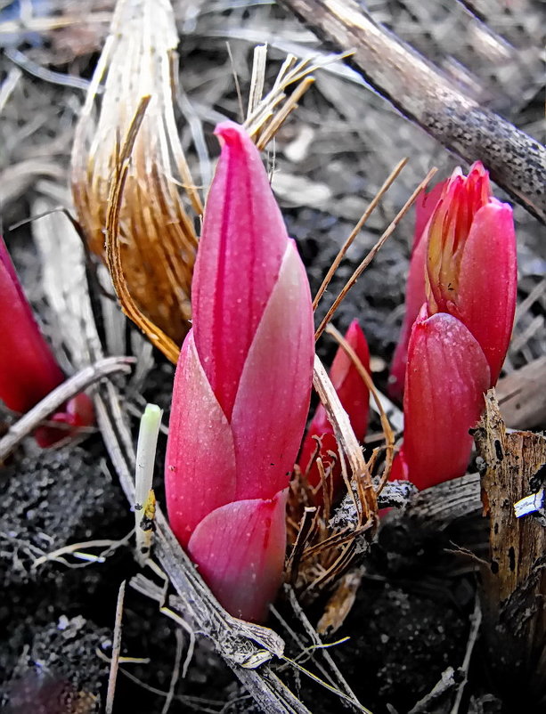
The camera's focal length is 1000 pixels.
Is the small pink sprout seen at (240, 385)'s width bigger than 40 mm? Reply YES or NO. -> NO
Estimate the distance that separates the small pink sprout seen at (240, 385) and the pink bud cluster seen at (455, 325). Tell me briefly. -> roughly 33 mm
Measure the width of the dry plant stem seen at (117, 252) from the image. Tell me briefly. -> 2 mm
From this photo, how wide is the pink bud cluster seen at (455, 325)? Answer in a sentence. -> I'd say 15 mm.
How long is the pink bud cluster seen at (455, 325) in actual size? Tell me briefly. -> 47 mm.
